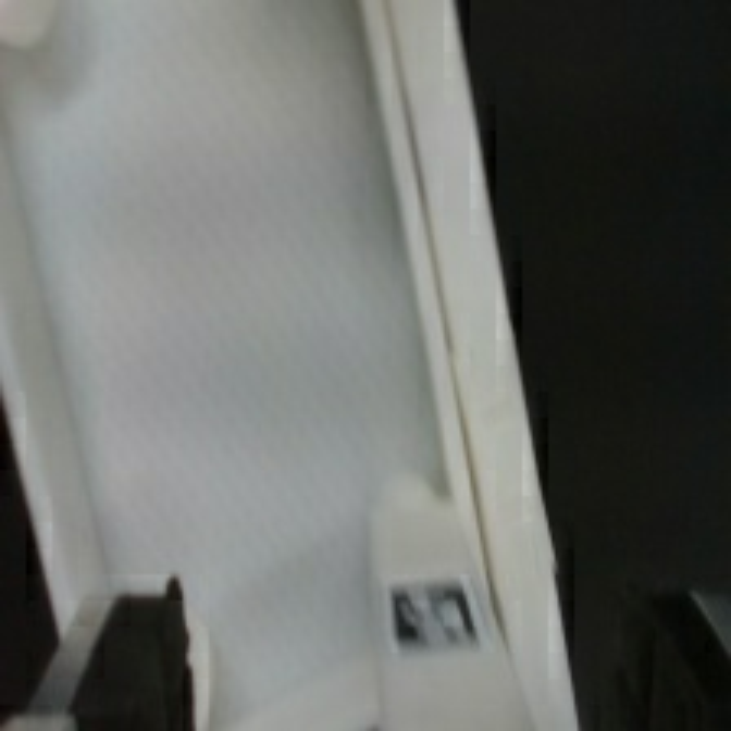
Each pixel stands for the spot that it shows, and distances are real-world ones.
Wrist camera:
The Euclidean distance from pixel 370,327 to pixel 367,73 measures 5.6 centimetres.
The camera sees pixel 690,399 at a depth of 21.2 centimetres.
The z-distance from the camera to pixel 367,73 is 19.9 centimetres.
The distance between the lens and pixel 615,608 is 21.7 centimetres.
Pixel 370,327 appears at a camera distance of 20.7 centimetres.
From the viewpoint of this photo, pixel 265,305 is 20.5 centimetres away.
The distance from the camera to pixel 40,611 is 21.2 centimetres.
